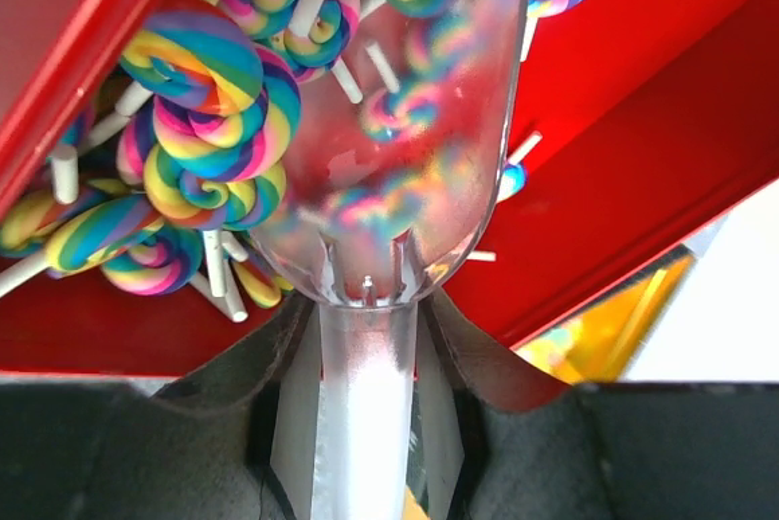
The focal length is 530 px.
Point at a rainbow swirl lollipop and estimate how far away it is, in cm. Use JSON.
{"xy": [188, 55], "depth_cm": 7.3}
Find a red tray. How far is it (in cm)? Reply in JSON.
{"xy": [661, 90], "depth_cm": 20.0}
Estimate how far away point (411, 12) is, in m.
0.088
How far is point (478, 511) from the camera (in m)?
0.067
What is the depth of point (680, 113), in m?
0.193
